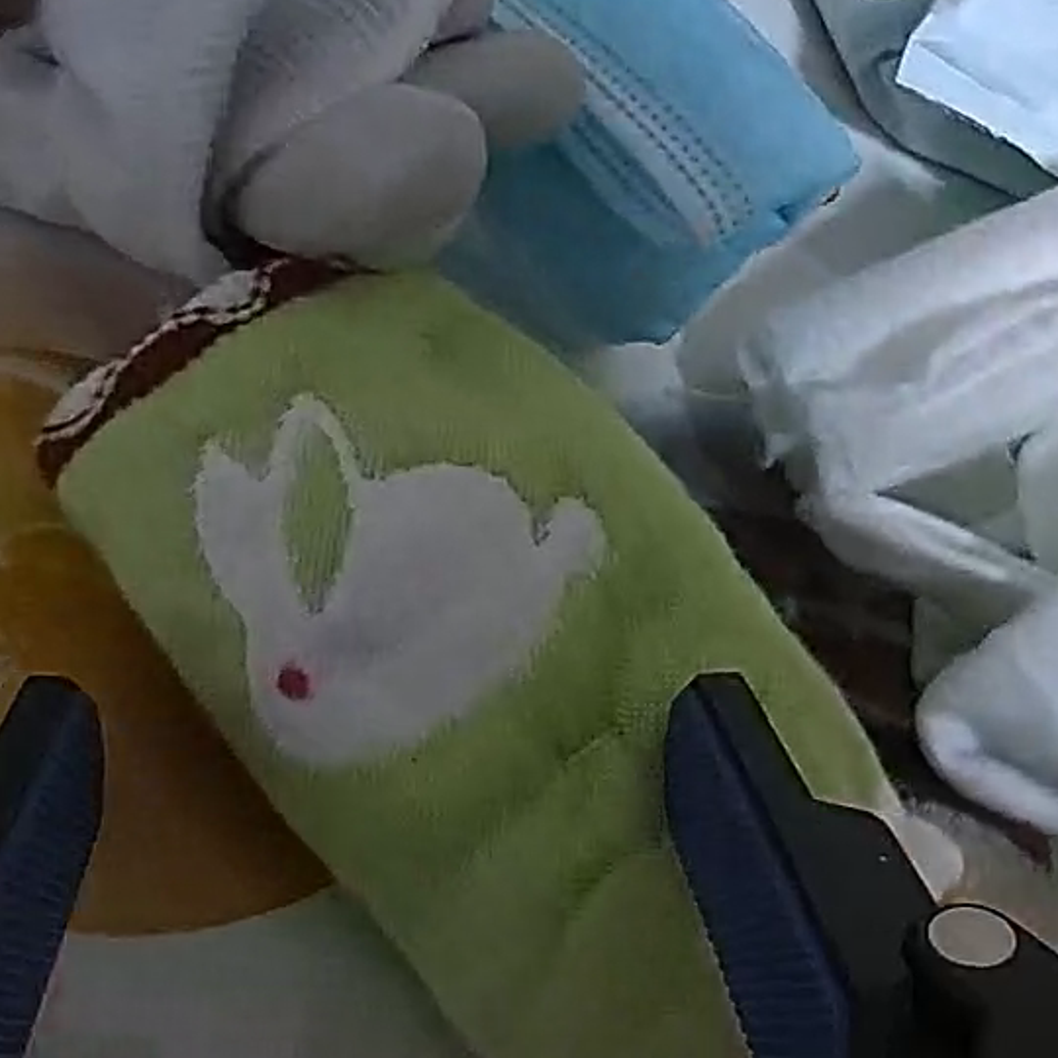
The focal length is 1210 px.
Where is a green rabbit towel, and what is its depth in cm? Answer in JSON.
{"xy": [441, 686], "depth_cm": 11.7}
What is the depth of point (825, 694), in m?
0.123
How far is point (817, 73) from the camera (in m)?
0.270
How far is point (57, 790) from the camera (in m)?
0.102
